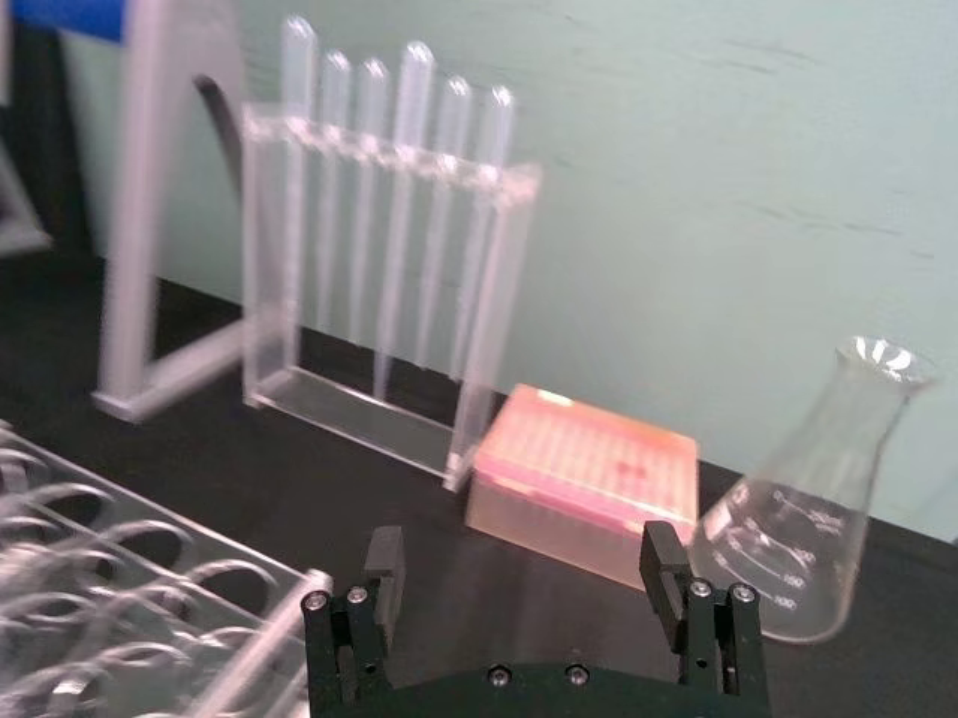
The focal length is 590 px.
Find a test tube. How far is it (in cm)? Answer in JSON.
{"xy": [416, 59], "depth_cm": 28.0}
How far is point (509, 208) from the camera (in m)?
0.285
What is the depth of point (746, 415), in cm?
75.0
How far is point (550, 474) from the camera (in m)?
0.305
